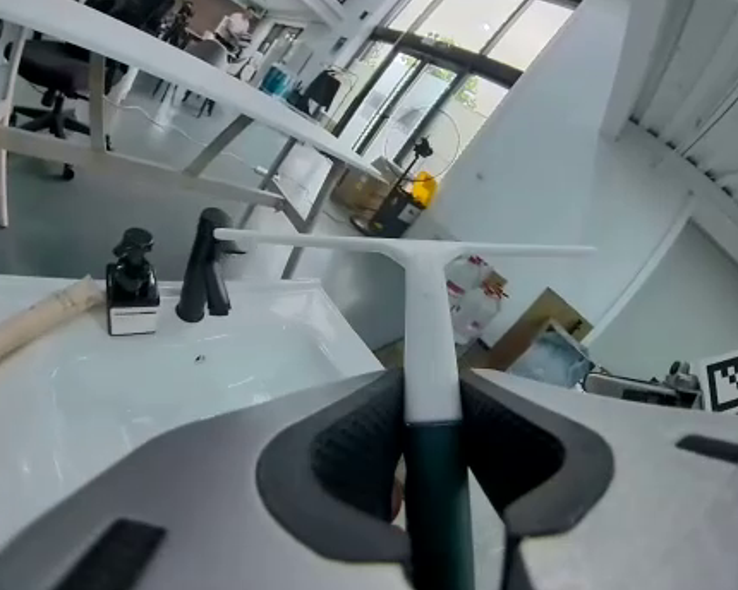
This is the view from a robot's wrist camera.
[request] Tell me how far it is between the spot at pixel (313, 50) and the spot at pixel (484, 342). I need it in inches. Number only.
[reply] 242.2
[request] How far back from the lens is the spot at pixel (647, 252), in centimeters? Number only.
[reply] 154.5
